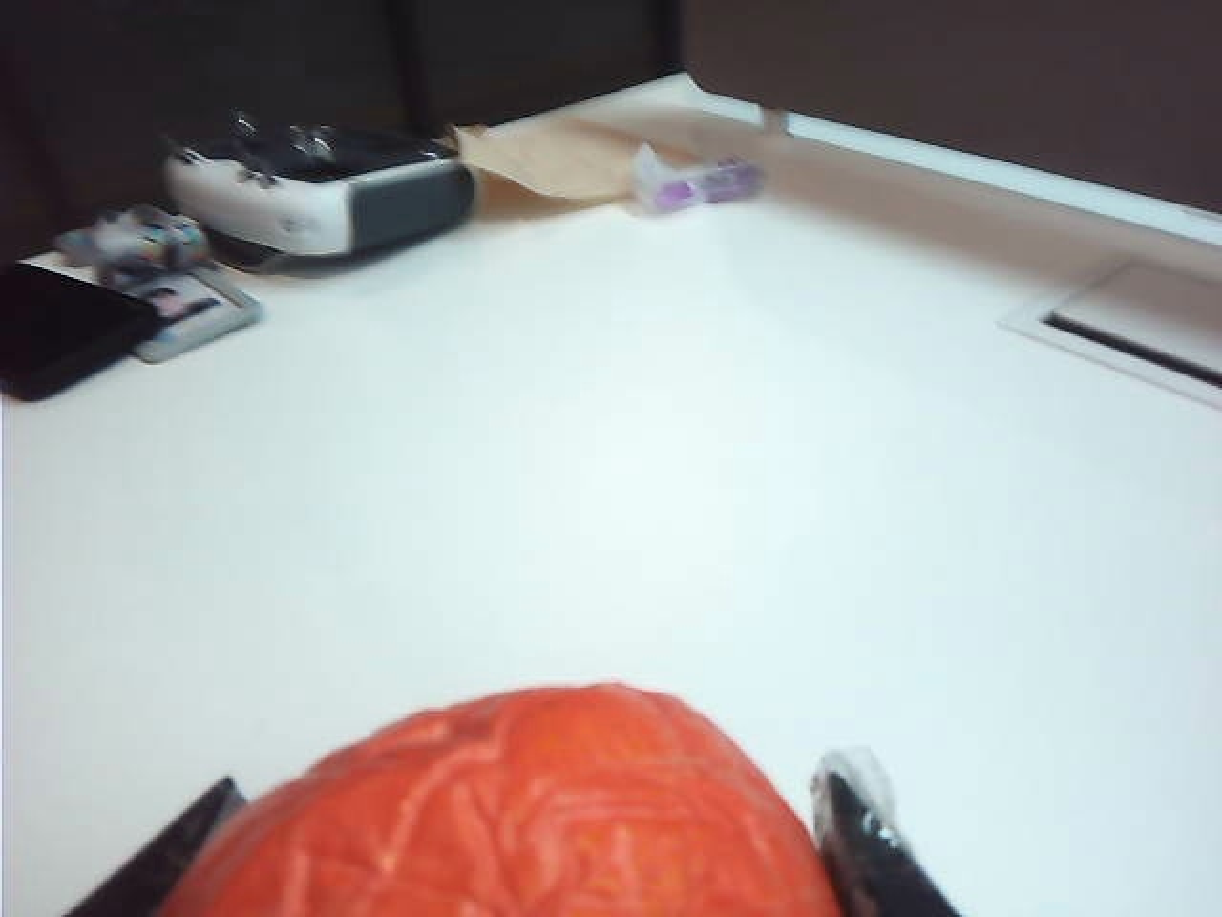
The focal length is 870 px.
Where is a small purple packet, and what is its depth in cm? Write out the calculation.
Position in the image: (697, 182)
Edge pixels: (633, 176), (751, 197)
Apparent size = sqrt((751 - 633)^2 + (197 - 176)^2) = 120 px
Actual size ≈ 8.3 cm
Depth = focal length * actual size / apparent size = 870 * 8.3 / 120 = 60.2 cm
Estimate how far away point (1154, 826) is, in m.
0.22
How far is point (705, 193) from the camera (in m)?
0.60
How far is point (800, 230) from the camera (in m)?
0.55
